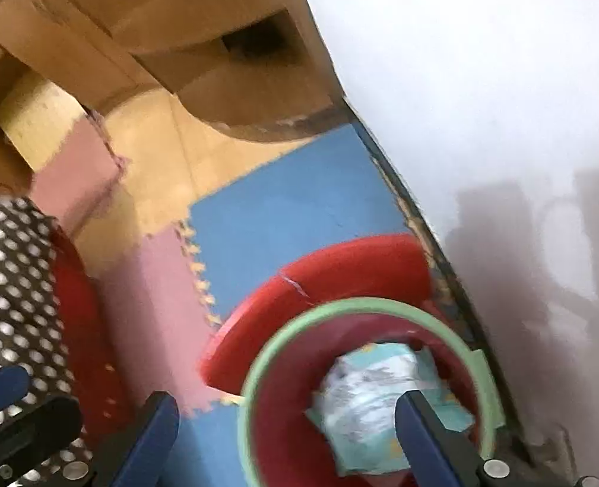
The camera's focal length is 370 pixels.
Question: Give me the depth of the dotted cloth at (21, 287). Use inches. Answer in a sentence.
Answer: The camera is 27.9 inches from the dotted cloth at (21, 287).

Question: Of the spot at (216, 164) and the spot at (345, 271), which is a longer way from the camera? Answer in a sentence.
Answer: It would be the spot at (216, 164).

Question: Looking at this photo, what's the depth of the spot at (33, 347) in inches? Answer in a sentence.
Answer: I'd estimate 26.1 inches.

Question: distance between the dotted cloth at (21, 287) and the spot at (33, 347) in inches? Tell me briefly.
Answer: ~6.2 inches

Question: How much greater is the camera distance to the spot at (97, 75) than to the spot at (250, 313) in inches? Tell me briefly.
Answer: Around 32.0 inches deeper.

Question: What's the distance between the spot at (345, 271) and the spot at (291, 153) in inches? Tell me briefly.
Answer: Straight line: 27.8 inches.

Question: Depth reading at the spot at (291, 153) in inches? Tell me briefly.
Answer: 39.8 inches.

